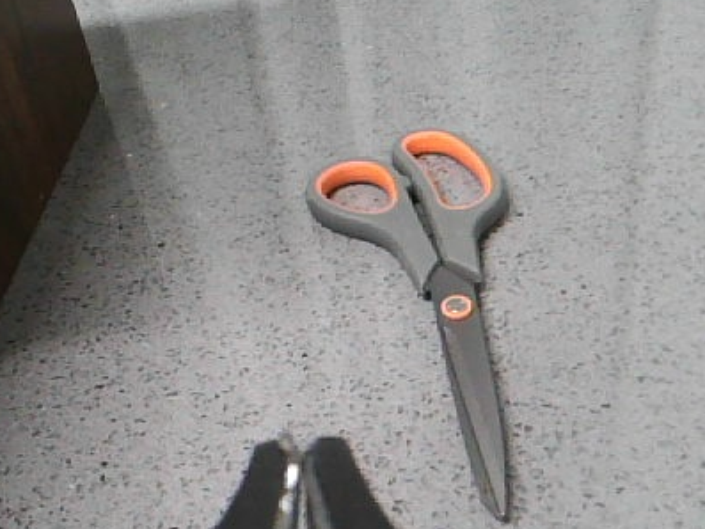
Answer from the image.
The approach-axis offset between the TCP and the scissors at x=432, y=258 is 20 cm.
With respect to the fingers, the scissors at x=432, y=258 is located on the right.
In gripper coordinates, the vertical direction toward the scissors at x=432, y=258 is down.
